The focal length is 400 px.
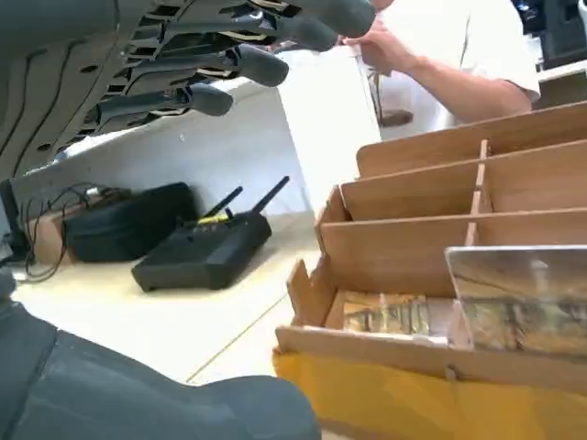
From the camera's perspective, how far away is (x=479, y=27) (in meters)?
0.710

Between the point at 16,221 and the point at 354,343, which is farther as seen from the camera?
the point at 16,221

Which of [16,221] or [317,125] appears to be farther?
[16,221]

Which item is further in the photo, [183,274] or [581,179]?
[183,274]

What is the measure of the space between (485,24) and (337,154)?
0.421 m

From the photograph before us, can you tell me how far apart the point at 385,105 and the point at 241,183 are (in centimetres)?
33.1

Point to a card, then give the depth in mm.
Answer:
(560, 301), 132 mm

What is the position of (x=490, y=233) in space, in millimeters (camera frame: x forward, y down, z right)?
(215, 7, 104)

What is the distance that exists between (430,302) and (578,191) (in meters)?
0.103

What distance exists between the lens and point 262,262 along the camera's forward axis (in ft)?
1.723

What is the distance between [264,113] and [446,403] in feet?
1.956

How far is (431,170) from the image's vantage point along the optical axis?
0.263 metres

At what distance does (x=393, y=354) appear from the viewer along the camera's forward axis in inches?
7.38

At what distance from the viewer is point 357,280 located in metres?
0.273

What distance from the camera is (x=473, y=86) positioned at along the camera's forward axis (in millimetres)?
664

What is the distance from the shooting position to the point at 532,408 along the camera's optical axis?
159mm

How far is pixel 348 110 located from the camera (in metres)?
0.548

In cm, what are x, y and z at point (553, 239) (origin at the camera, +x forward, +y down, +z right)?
(20.1, 1.0, 12.8)
